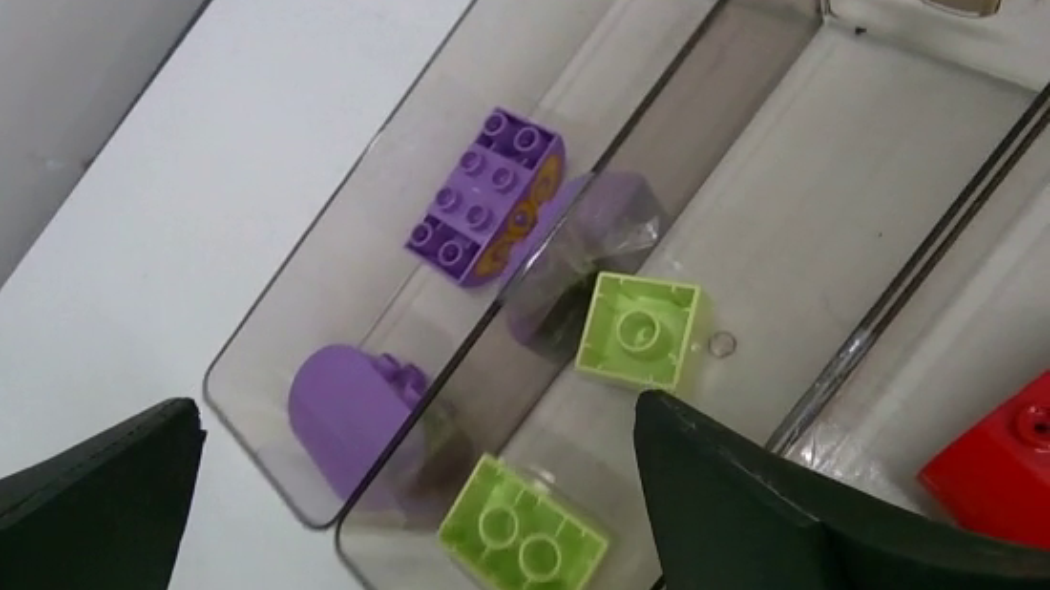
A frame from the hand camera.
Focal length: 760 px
Does the green studded plastic brick at x=504, y=527 stay within the width that fits between gripper fingers opened to 2 cm? Answer yes or no.
No.
Centring the small red plastic brick at x=987, y=478 horizontally in the frame: does it need to travel right or left?
Left.
Relative to the green studded plastic brick at x=504, y=527, where is the small red plastic brick at x=987, y=478 along the camera's left/right, up/down and forward/back axes?
Right: 9.8 cm / up: 3.0 cm / back: 6.9 cm.
